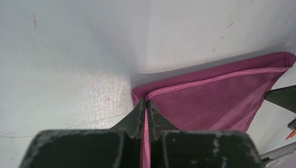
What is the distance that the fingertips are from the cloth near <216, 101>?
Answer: roughly 12.9 cm
